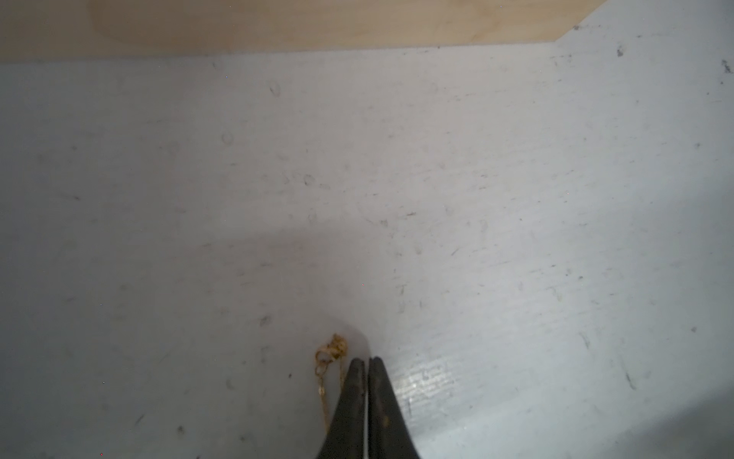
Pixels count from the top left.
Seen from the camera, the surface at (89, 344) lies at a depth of 8.2 centimetres.
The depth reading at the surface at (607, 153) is 12.6 centimetres.
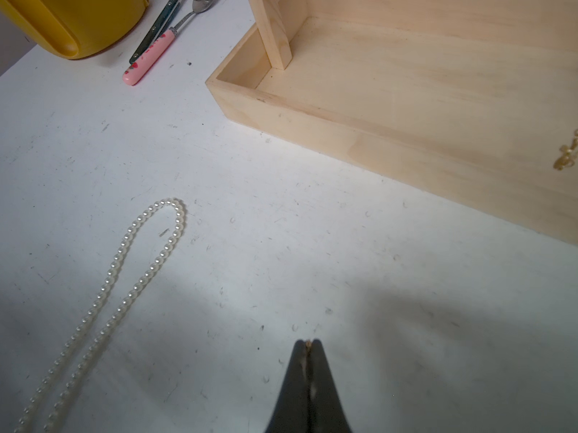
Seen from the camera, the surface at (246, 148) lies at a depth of 21.0 centimetres.
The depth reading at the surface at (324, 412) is 6.2 centimetres.
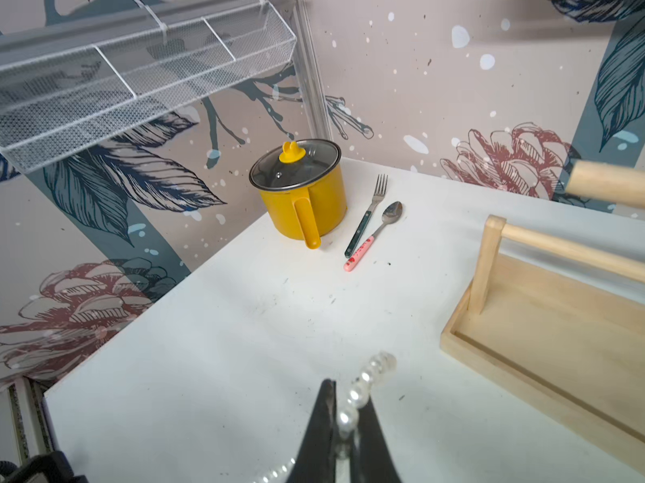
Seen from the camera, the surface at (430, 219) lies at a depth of 49.6 centimetres.
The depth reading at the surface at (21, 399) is 43.2 centimetres.
